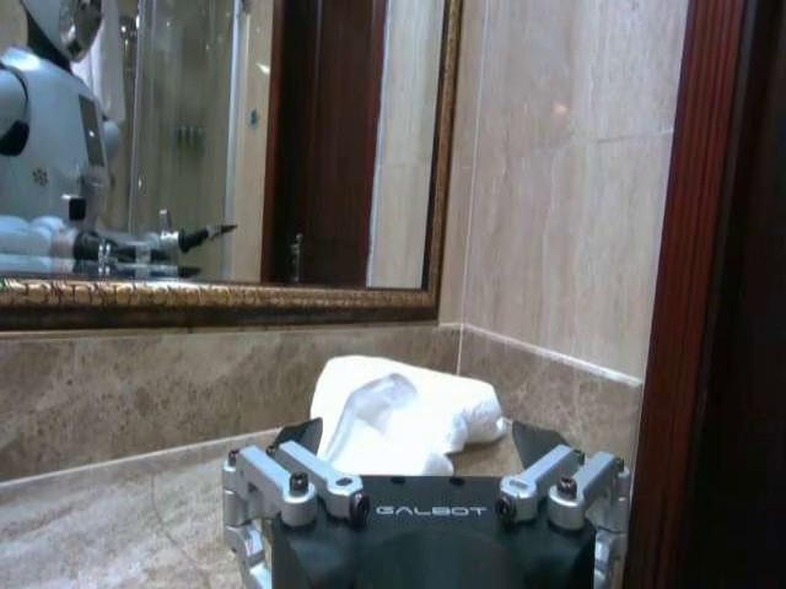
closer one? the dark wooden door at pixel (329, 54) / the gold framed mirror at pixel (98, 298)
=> The gold framed mirror.
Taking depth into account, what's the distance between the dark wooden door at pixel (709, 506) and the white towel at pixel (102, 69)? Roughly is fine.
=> About 2.33 meters.
